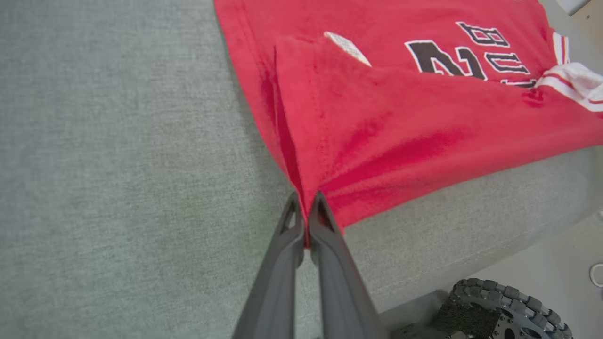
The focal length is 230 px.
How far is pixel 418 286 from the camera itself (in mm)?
173

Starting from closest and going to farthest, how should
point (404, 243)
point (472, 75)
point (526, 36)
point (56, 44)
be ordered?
point (56, 44), point (404, 243), point (472, 75), point (526, 36)

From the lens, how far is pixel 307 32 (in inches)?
6.78

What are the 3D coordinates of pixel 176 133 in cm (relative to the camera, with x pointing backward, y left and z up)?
(-13.6, 7.2, 1.6)

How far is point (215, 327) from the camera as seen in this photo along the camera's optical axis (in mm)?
130

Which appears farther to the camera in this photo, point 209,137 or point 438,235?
point 438,235

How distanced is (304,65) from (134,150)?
4.33 inches

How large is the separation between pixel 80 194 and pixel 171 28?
0.108 metres

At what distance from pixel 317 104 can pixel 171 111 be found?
87 mm

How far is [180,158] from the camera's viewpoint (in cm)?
13.4

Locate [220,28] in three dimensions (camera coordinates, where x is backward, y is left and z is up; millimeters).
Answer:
(-153, 52, 88)

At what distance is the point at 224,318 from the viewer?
0.130 m

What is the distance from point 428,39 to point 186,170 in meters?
0.223

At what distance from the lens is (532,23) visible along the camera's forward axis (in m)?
0.262

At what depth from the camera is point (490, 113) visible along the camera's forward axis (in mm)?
190

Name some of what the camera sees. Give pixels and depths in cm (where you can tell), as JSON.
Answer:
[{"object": "robot wheel", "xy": [509, 310]}, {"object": "garment", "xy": [377, 117], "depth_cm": 15.9}]

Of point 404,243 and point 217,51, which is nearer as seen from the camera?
point 217,51

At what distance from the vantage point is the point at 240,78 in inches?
5.84
